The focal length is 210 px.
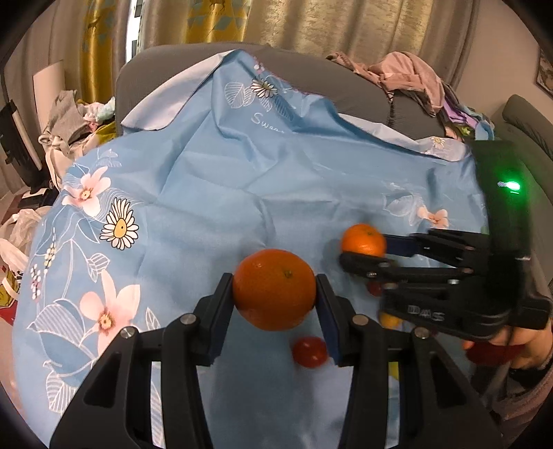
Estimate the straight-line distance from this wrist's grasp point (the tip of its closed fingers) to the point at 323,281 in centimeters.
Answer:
3.4

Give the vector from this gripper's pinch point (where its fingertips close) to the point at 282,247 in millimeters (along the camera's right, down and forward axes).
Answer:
(6, -10, 104)

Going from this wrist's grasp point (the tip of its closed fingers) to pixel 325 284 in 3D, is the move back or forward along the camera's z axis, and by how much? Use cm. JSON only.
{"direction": "back", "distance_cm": 2.5}

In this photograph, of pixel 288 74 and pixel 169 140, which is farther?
pixel 288 74

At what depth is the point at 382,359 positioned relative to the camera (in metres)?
0.055

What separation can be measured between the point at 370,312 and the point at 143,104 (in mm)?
546

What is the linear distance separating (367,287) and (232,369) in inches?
6.44

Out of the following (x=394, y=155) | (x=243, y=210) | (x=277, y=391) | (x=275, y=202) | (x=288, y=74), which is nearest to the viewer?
(x=277, y=391)

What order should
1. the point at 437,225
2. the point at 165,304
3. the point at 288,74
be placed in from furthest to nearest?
1. the point at 288,74
2. the point at 437,225
3. the point at 165,304

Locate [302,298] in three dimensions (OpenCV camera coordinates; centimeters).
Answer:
(1.2, 3.5, 9.7)

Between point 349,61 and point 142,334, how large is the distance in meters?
0.693

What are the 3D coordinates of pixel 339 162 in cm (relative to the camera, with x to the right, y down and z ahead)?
(12.4, -12.6, 39.4)

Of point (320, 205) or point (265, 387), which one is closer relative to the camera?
point (265, 387)

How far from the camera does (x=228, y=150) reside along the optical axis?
34.1 cm

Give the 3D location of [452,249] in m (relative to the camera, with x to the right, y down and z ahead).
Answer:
(0.143, 0.020, 0.128)

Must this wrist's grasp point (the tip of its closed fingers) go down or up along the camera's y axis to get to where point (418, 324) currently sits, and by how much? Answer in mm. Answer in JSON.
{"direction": "down", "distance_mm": 18}

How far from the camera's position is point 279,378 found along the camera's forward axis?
0.455 ft

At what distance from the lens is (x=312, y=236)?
254 mm

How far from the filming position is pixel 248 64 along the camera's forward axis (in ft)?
1.159

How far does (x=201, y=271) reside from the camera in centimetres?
18.7

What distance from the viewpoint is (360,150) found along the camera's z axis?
1.538 feet

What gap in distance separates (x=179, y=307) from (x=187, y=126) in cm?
33.2

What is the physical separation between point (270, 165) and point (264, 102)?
0.715ft

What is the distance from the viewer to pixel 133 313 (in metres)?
0.146

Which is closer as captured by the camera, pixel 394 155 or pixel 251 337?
pixel 251 337

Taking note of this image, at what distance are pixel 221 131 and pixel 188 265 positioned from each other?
0.278m

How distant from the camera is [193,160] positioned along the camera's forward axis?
305 millimetres
